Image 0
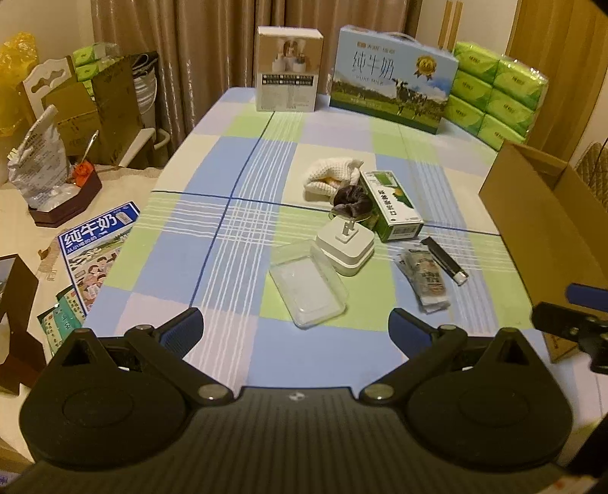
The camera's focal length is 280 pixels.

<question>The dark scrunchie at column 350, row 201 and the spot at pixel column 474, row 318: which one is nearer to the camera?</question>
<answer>The spot at pixel column 474, row 318.</answer>
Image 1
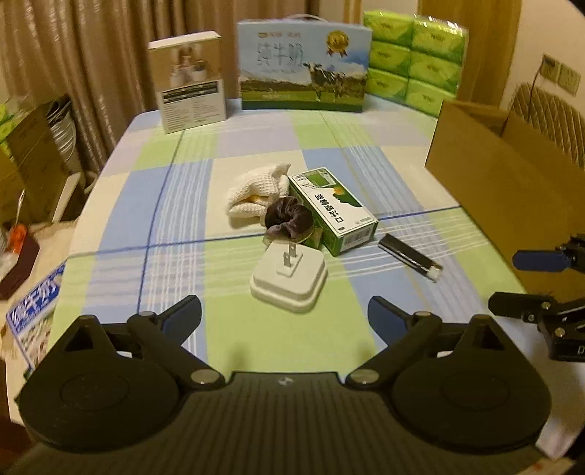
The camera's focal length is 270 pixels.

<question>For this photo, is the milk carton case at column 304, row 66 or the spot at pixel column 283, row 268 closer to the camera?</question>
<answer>The spot at pixel column 283, row 268.</answer>
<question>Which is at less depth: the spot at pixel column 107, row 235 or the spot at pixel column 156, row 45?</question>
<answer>The spot at pixel column 107, row 235.</answer>
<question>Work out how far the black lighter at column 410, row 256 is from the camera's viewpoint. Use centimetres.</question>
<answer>28.1 cm.</answer>
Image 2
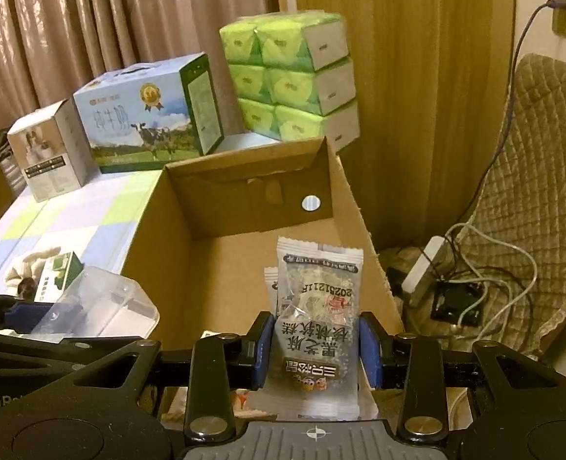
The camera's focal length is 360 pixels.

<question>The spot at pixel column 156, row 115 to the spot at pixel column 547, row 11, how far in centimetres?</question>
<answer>80.9 cm.</answer>
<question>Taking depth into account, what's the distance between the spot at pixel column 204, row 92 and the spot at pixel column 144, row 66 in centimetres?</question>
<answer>14.0 cm.</answer>
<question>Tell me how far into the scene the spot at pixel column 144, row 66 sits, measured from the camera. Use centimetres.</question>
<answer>64.6 cm.</answer>
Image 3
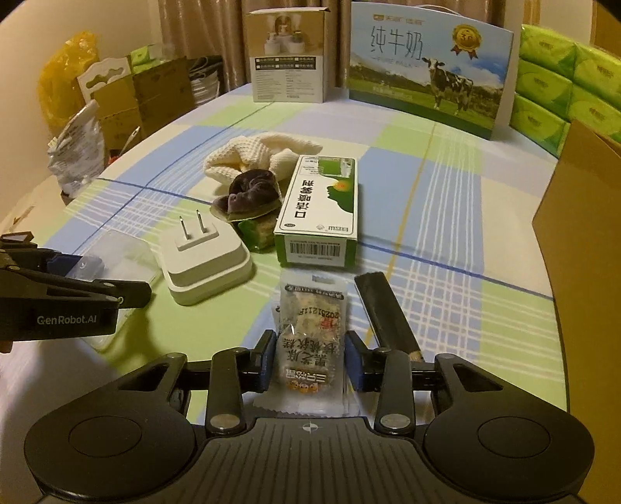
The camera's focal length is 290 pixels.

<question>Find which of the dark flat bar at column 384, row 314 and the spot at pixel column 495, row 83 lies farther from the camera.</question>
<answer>The spot at pixel column 495, row 83.</answer>
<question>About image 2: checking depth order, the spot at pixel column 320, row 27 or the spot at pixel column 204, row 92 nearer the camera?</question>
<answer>The spot at pixel column 320, row 27.</answer>
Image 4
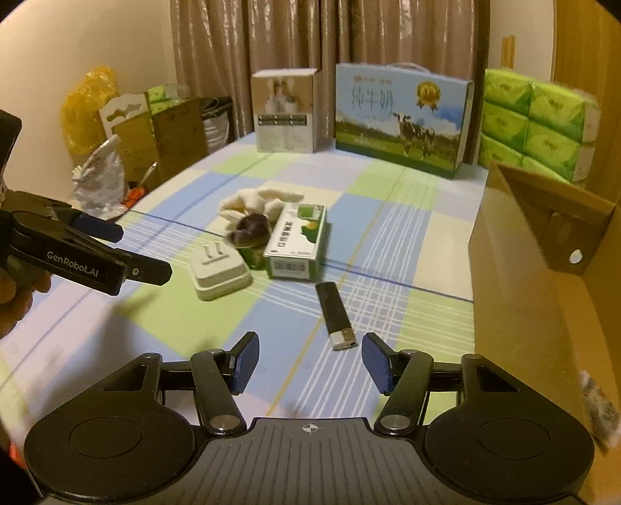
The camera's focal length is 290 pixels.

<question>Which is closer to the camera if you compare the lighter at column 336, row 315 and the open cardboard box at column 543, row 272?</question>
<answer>The open cardboard box.</answer>
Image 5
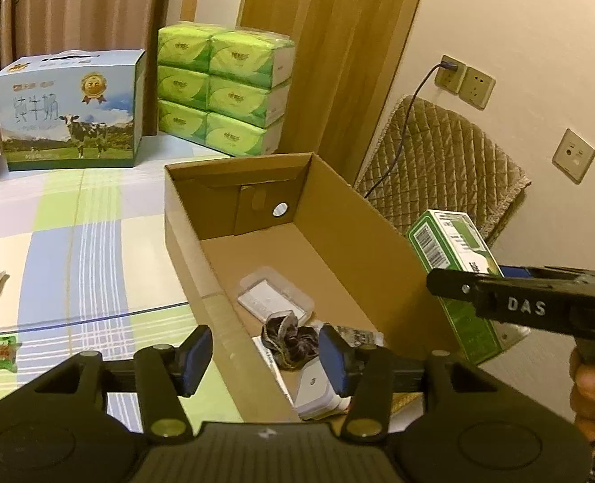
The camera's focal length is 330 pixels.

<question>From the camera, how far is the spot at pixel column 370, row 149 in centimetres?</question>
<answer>102.1 cm.</answer>
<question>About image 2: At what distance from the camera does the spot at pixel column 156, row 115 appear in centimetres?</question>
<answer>64.2 cm.</answer>
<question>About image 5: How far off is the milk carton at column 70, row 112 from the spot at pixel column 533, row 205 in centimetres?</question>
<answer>94.6 cm.</answer>
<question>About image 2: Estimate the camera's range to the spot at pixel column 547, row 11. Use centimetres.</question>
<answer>49.7 cm.</answer>
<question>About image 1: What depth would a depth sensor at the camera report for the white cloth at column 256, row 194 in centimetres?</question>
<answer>30.3 cm.</answer>
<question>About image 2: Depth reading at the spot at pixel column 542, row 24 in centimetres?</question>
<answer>52.8 cm.</answer>
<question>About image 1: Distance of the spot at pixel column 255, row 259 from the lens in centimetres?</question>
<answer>28.7 cm.</answer>
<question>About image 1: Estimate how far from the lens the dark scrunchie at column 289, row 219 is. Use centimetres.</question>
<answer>28.5 cm.</answer>
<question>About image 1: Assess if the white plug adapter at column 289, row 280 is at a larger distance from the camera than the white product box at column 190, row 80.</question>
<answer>Nope.</answer>
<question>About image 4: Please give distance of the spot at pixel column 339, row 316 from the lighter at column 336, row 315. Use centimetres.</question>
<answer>0.3 cm.</answer>
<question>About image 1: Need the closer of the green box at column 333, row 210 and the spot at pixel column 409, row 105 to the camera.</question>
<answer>The green box at column 333, row 210.</answer>
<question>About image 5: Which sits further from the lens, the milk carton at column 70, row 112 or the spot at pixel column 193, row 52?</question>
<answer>The spot at pixel column 193, row 52.</answer>
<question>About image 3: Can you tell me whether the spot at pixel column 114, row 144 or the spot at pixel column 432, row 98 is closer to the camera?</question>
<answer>The spot at pixel column 432, row 98.</answer>
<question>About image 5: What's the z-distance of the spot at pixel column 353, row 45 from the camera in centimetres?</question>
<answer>74.5 cm.</answer>
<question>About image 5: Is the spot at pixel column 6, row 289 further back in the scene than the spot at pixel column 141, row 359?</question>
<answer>Yep.</answer>
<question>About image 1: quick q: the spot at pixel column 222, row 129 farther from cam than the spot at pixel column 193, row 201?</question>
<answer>Yep.</answer>
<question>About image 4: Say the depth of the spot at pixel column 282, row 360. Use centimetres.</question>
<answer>24.3 cm.</answer>
